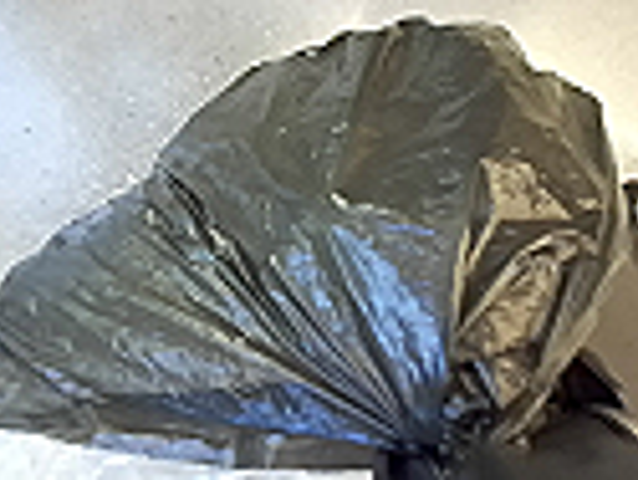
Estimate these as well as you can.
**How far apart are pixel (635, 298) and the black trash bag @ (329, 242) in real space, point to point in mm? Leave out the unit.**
547

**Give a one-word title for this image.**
Bag

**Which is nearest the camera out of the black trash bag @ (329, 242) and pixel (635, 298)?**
black trash bag @ (329, 242)

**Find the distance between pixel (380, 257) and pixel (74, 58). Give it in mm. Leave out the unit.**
739

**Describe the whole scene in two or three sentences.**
A dark, shiny plastic bag is gathered tightly near the bottom of the view, with creases fanning out from that point. Its surface has bluish reflections and some brownish highlights on the right. Behind it is a pale, speckled surface, and a white edge shows at the lower left.

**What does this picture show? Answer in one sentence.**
It shows a close view of a dark, crinkled plastic bag gathered together at one point, against a pale background.

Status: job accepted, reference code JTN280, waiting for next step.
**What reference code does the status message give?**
JTN280

